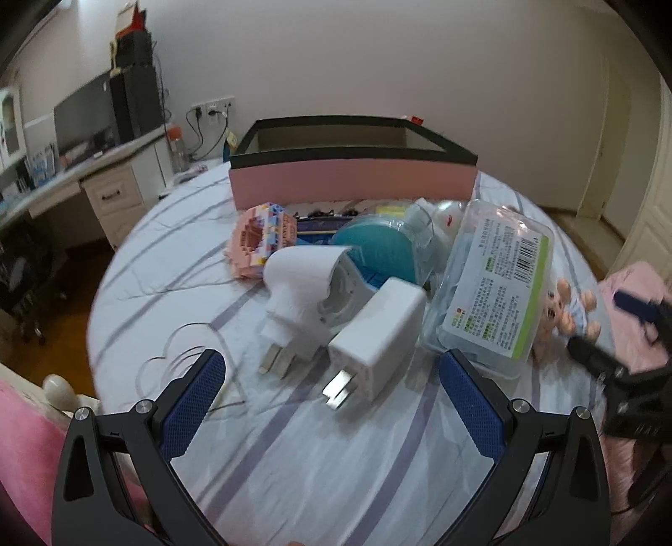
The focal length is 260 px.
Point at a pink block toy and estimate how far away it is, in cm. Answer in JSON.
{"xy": [261, 240], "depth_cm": 17.1}
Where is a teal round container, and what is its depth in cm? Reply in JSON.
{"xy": [378, 252], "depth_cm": 15.5}
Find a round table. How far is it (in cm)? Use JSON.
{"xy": [294, 462], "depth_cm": 9.1}
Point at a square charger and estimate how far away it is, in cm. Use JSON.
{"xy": [378, 336], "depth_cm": 10.0}
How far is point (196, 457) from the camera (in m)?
0.088
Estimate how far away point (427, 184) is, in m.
0.262
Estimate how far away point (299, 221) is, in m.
0.216
